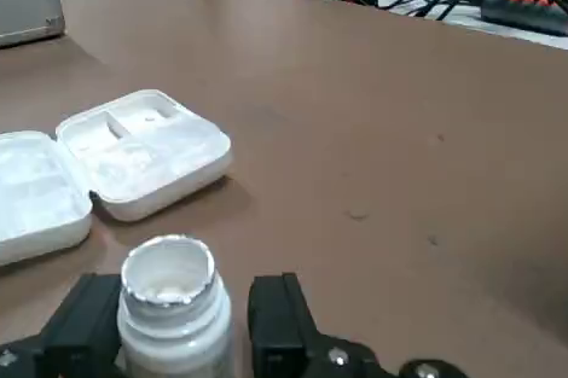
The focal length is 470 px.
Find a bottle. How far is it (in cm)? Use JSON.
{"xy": [175, 303], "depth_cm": 12.2}
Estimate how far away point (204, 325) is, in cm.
12.5
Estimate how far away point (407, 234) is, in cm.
21.5
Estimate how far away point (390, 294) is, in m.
0.185
